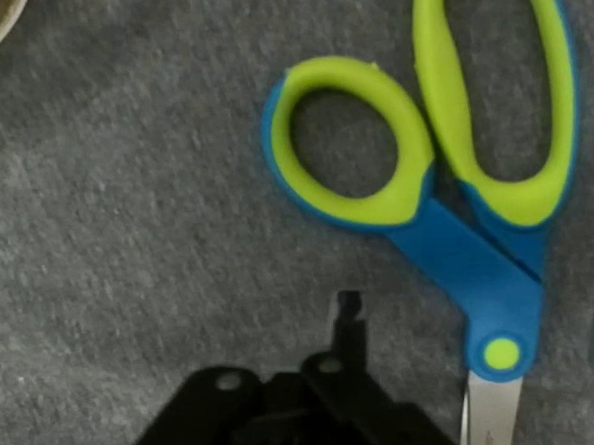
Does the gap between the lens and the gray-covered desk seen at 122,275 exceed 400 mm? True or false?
False
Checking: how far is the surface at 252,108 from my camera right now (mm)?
Roughly 180 mm
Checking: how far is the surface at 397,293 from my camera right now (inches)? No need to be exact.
Roughly 7 in
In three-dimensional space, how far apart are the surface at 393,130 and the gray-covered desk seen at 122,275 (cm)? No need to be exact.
Roughly 9 cm
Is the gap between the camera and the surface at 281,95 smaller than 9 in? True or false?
True
